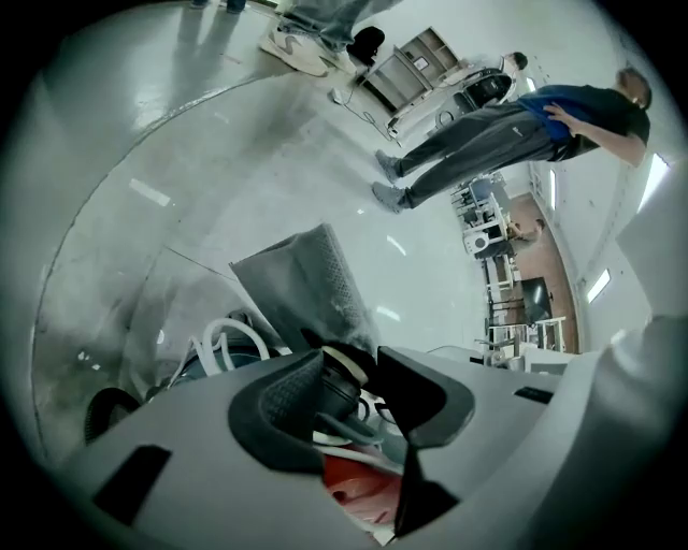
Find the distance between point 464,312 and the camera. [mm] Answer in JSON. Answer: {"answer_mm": 1818}
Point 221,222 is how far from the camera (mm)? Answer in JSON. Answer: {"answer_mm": 389}
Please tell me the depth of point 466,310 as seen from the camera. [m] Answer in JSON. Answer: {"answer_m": 1.878}
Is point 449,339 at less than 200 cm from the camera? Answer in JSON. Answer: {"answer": true}
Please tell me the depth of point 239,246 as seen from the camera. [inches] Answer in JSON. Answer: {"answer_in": 16.3}
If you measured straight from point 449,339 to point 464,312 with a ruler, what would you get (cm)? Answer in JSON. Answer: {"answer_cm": 73.5}
